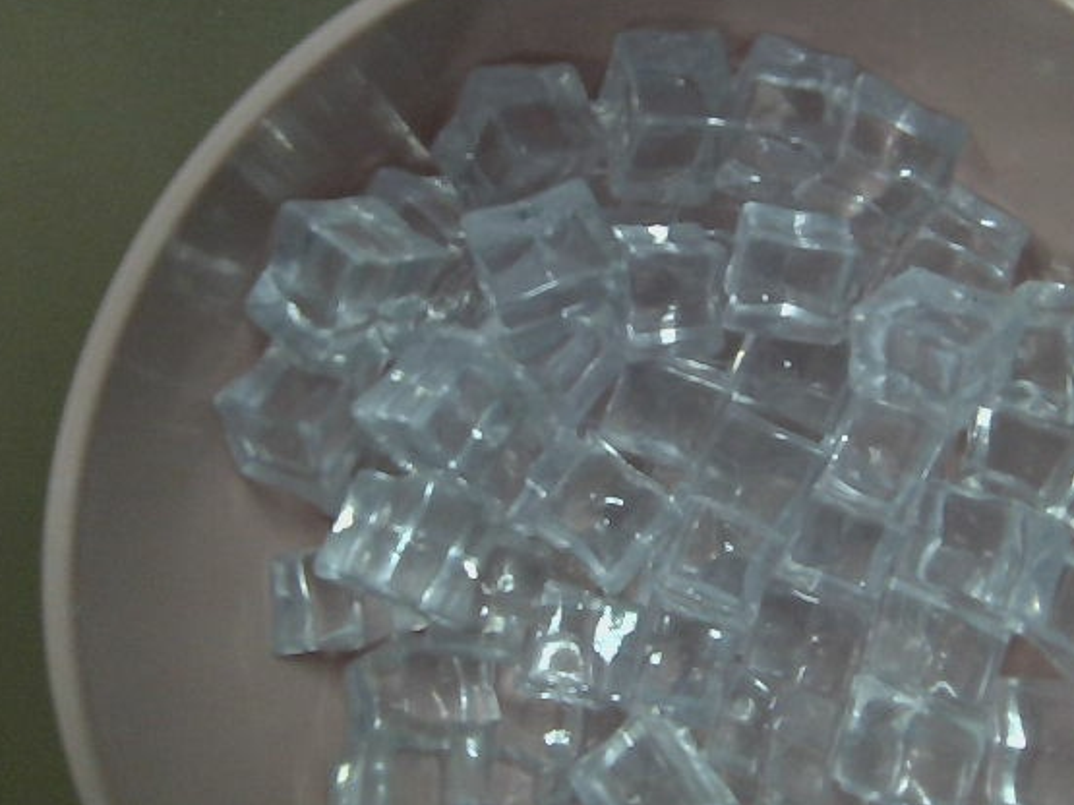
required jaw opening for the ice seen at (521, 134) - 29 mm.
the ice seen at (521, 134) camera depth - 161 mm.
